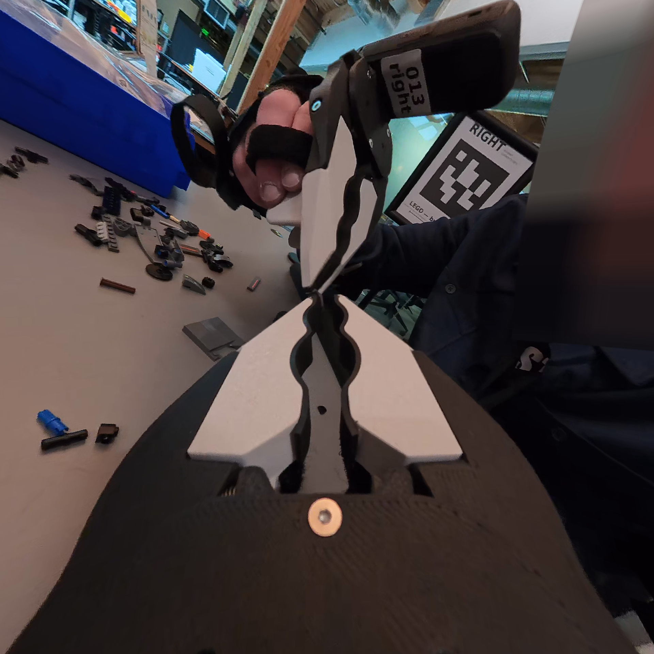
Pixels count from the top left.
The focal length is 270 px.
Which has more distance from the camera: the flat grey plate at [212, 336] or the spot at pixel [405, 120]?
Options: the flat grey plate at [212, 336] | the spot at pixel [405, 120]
the spot at pixel [405, 120]
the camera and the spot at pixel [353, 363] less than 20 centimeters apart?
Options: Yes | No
Yes
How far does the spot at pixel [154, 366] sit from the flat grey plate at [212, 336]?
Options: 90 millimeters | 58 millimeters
58 millimeters
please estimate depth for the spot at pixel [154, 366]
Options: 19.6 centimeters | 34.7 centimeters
19.6 centimeters
